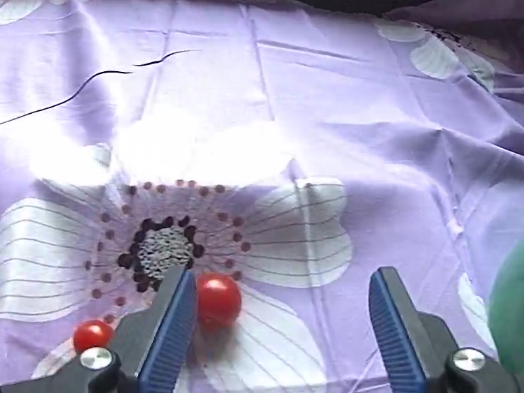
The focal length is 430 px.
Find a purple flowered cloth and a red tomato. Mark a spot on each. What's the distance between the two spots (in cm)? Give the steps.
Purple flowered cloth: at (8, 174), depth ≈ 24.0 cm
Red tomato: at (218, 294), depth ≈ 22.2 cm
Difference across the image ≈ 16.0 cm
Depth difference = 24.0 - 22.2 = 1.8 cm
Straight-line distance = √(difference across the image² + depth difference²) = √(16.0² + 1.8²) = 16.1 cm
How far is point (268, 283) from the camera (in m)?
0.255
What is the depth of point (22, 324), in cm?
18.3
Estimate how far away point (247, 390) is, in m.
0.210
